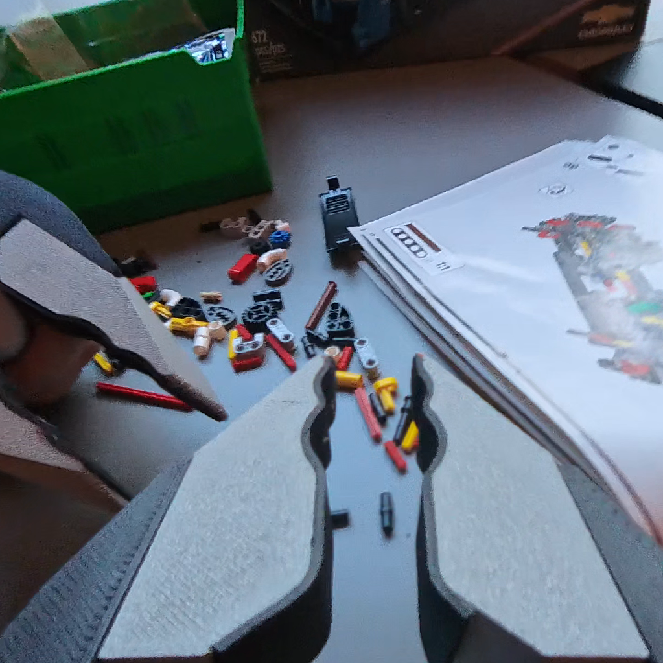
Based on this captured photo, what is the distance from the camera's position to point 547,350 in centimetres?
22.3

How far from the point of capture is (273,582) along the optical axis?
6.9 cm

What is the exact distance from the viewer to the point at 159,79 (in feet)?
1.194

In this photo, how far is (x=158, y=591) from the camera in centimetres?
6.9

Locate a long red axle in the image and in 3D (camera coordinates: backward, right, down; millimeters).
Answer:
(141, 396), at (-280, -96, 38)

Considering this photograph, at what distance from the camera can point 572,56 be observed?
1.671 ft

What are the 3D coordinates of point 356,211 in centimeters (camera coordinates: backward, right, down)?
(-37.9, 2.1, -7.7)

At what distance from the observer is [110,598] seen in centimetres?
6.8

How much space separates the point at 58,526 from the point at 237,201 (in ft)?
0.902

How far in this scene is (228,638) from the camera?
0.201ft

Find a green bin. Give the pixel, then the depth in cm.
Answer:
(104,126), 37.9 cm

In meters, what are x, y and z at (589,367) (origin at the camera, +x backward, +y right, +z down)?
(-0.210, 0.110, 0.017)

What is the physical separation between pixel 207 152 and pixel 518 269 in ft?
0.781

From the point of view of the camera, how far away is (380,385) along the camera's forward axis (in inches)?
9.65
